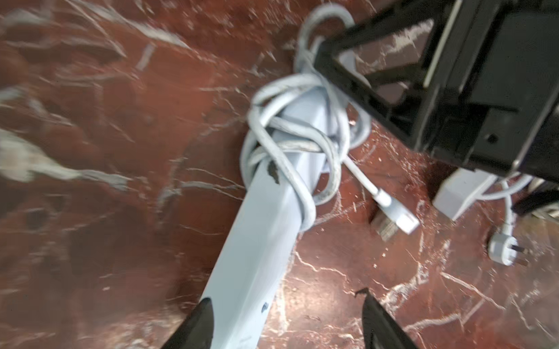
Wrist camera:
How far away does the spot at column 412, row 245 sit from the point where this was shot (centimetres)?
The estimated depth of the spot at column 412, row 245 from the camera is 25 cm.
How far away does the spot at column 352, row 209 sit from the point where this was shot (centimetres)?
The estimated depth of the spot at column 352, row 209 from the camera is 22 cm.
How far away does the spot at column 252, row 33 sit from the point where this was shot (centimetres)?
The estimated depth of the spot at column 252, row 33 from the camera is 20 cm.
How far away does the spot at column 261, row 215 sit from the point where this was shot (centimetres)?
The estimated depth of the spot at column 261, row 215 from the camera is 13 cm.
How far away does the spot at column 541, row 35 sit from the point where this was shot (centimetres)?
The estimated depth of the spot at column 541, row 35 from the camera is 7 cm.
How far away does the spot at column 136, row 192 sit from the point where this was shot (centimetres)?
The estimated depth of the spot at column 136, row 192 from the camera is 16 cm.
